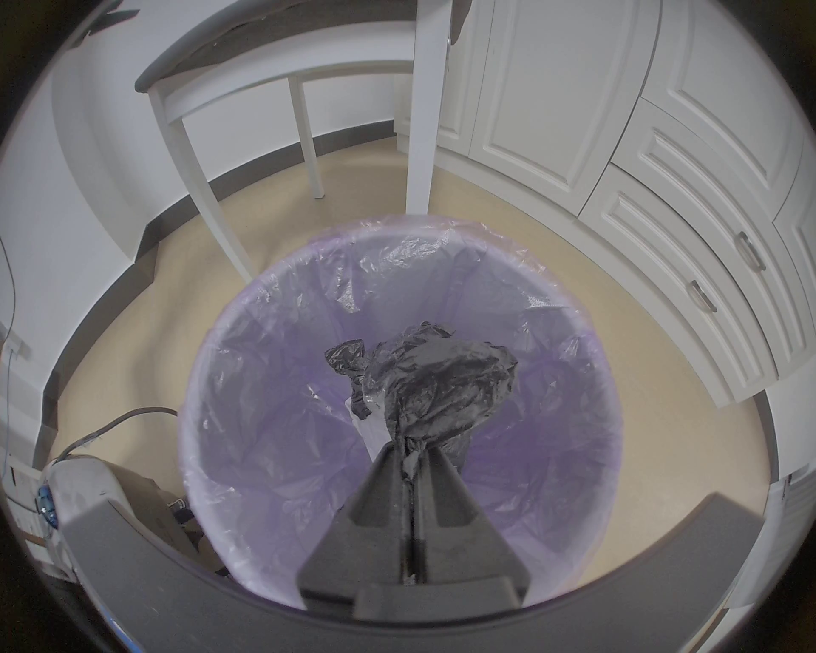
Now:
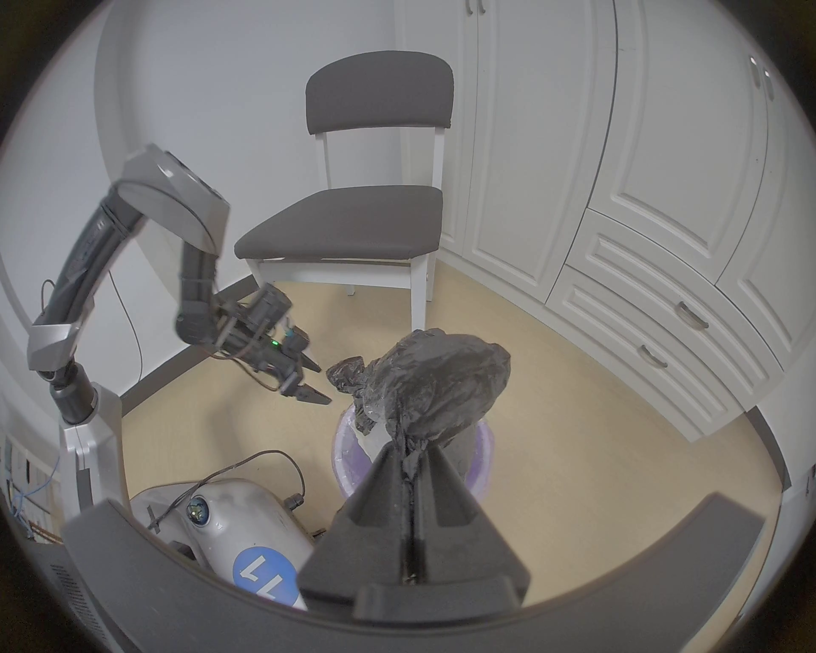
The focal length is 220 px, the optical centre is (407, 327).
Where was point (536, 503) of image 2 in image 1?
hidden
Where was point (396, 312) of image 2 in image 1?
[380, 214]
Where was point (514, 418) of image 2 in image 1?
hidden
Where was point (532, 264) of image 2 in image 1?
[565, 162]
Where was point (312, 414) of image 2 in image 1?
hidden
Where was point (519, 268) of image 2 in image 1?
[546, 168]
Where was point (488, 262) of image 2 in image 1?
[503, 162]
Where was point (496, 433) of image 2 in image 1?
hidden
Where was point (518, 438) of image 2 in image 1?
hidden
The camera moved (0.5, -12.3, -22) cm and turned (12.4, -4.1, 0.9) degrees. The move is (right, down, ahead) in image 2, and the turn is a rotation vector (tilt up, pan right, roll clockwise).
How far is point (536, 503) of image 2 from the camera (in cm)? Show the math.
Match in image 1: hidden, so can't triangulate
Depth by eye: about 38.8 cm
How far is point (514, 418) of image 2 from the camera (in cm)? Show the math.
Match in image 1: hidden, so can't triangulate
Depth by eye: about 54.1 cm
